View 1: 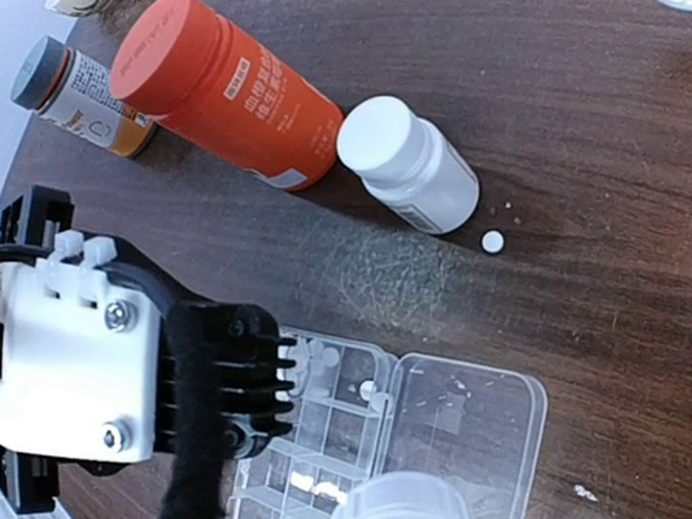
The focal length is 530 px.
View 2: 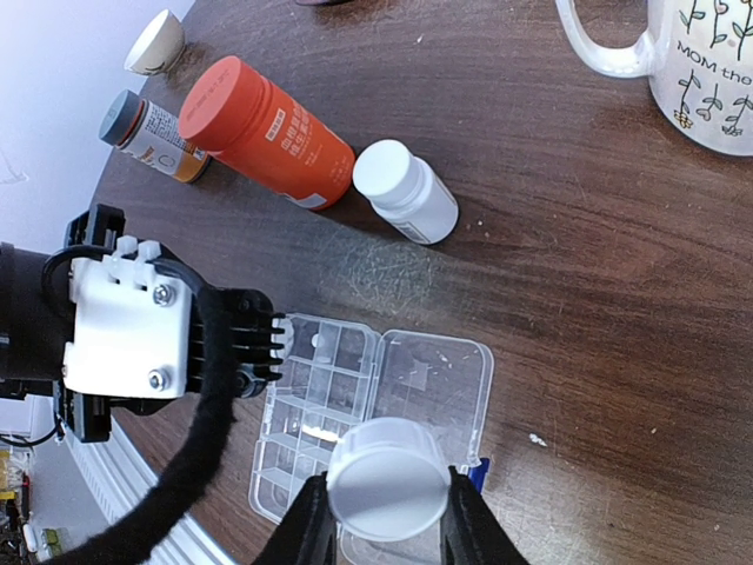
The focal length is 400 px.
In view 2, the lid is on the left.
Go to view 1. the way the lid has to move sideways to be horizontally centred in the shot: right.
